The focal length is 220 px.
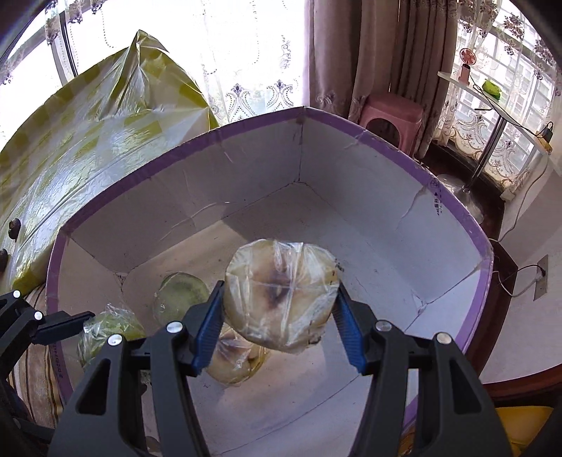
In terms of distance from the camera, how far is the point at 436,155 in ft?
4.027

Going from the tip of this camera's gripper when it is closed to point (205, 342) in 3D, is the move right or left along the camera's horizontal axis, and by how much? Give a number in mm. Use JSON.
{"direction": "left", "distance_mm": 32}

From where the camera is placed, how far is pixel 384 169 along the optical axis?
0.605 feet

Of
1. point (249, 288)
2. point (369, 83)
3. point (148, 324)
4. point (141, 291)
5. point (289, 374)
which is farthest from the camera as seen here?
point (369, 83)

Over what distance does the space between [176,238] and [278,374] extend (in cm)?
19.2

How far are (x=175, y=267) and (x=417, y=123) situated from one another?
1.074m

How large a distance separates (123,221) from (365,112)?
1050 mm

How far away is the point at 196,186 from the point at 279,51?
889 millimetres

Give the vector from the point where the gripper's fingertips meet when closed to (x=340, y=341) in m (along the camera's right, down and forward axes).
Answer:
(0.056, 0.068, 0.052)

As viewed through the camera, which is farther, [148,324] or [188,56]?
[188,56]

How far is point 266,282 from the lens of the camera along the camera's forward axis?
0.106 meters

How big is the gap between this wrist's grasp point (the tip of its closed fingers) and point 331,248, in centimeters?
12.6

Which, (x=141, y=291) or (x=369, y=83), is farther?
(x=369, y=83)

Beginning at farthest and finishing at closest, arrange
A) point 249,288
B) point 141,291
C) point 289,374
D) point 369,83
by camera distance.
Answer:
1. point 369,83
2. point 141,291
3. point 289,374
4. point 249,288

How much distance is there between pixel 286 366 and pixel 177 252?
181mm

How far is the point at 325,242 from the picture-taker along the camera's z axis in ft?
0.803

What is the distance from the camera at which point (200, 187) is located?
221 millimetres

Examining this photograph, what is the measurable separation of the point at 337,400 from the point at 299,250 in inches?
5.94

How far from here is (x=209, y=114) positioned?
0.750 feet

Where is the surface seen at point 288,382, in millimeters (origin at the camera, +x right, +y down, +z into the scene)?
(8, 137, 162)

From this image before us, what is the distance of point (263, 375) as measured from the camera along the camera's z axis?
166 millimetres

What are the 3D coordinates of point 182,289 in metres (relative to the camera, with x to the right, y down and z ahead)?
(-0.090, 0.054, 0.181)

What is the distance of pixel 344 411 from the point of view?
0.139m

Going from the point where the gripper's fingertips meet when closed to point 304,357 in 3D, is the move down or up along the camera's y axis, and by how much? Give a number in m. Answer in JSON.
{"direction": "down", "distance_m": 0.080}

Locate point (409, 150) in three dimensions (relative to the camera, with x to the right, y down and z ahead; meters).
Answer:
(0.621, -0.390, 0.859)

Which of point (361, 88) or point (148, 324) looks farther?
point (361, 88)

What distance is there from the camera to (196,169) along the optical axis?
0.203 metres
